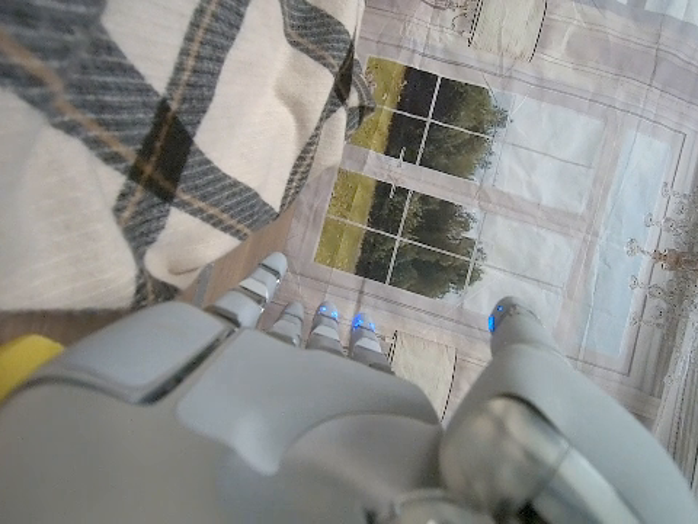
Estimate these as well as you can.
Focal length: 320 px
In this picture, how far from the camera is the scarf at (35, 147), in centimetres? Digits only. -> 9.7
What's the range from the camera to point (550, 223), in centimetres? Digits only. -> 52.9
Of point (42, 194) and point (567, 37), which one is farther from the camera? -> point (567, 37)
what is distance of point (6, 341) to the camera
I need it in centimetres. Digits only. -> 11.4
